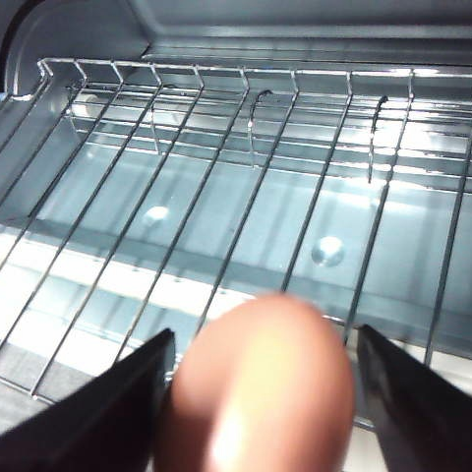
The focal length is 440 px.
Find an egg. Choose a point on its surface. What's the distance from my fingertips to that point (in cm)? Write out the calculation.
Where the fingertips would meet: pixel (268, 341), depth ≈ 12.3 cm
Egg: pixel (261, 398), depth ≈ 9.7 cm
Ahead = object depth - fingertip depth = 9.7 - 12.3 = -2.6 cm
Right of the fingertips ≈ -0.2 cm
Down from the fingertips ≈ 0.6 cm
Total distance = √(ahead² + right² + down²) = √((-2.6)² + (-0.2)² + 0.6²) = 2.7 cm
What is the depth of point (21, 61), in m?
0.259
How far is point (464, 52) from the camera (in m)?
0.267
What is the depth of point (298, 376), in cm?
10.1
